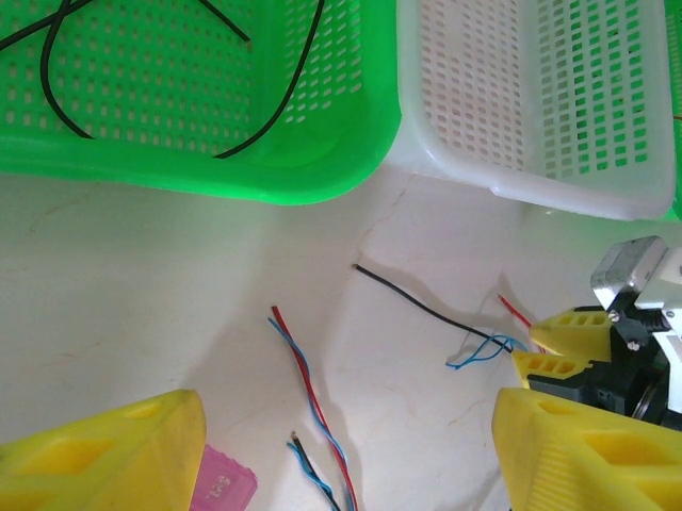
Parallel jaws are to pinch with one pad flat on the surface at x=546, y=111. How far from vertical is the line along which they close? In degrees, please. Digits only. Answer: 71
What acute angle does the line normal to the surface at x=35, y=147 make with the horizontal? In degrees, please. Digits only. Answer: 80
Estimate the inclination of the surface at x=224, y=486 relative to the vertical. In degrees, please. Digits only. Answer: 88
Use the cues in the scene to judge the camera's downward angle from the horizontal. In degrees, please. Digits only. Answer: 61
